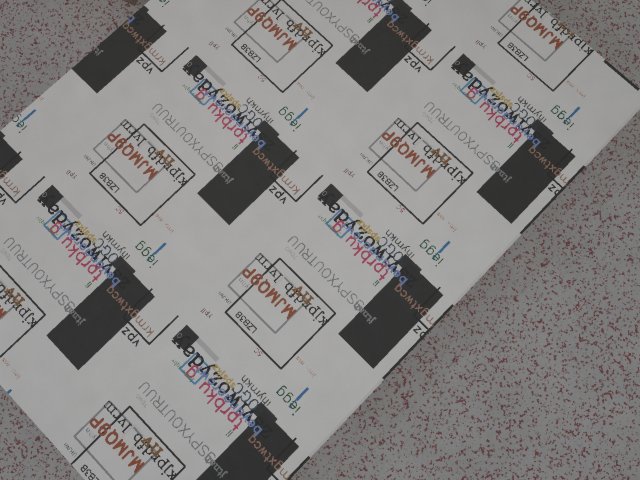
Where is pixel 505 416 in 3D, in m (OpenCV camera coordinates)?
(0.065, 0.061, 0.212)

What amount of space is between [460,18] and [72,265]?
0.16 metres

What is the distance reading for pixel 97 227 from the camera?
0.683ft

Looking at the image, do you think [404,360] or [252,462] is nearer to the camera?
[252,462]

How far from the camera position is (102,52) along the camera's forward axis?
220 millimetres

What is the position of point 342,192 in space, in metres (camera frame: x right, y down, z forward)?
(0.008, -0.016, 0.211)

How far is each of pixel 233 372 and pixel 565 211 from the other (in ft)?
0.44

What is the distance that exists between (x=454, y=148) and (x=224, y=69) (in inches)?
3.42

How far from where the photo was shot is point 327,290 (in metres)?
0.20

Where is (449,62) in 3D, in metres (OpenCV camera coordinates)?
(0.047, -0.064, 0.220)

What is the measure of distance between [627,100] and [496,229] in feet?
0.22

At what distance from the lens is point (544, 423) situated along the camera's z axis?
0.21 meters

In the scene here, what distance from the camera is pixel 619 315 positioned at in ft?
0.72

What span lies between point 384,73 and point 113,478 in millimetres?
164

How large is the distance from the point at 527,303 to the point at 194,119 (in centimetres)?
13.6

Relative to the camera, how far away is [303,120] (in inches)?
8.48

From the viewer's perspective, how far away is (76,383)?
199mm

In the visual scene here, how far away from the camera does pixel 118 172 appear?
0.21m

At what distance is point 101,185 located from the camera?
0.693 ft
